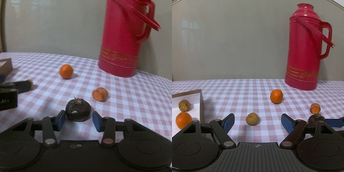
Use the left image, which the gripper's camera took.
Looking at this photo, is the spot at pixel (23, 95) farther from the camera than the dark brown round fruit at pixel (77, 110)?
Yes.
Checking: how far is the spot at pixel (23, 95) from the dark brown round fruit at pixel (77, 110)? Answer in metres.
0.143 metres.
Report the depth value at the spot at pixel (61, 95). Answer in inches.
8.1 inches.
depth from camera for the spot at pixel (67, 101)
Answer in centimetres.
19.5 centimetres.
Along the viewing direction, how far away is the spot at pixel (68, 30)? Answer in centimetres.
40.5 centimetres.
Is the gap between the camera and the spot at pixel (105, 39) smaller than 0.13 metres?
No.
